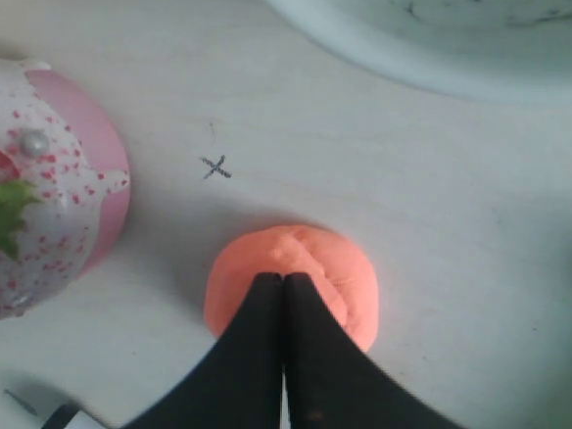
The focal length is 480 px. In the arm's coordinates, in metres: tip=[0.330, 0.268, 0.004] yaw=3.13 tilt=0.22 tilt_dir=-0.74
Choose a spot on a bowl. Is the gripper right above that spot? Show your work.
Bowl: pixel (494, 29)
Spot straight below the gripper: (294, 275)
Offset right in the image ≈ 0.044 m
Offset up in the image ≈ 0.068 m
Image right, in the arm's axes = (cos(yaw), sin(yaw)) = (cos(3.13), sin(3.13)) = (-1.000, 0.012)
Image up, in the arm's axes = (-sin(yaw), cos(yaw)) = (-0.012, -1.000)
Move = offset right * image right + offset up * image up = 0.044 * (-1.000, 0.012) + 0.068 * (-0.012, -1.000) = (-0.045, -0.067) m
New position = tip + move = (0.330, 0.268) + (-0.045, -0.067) = (0.285, 0.201) m
Distance to move = sqrt((-0.045)^2 + (-0.067)^2) = 0.081 m
Lined up (within 0.02 m)? 0.081 >= 0.02, so no
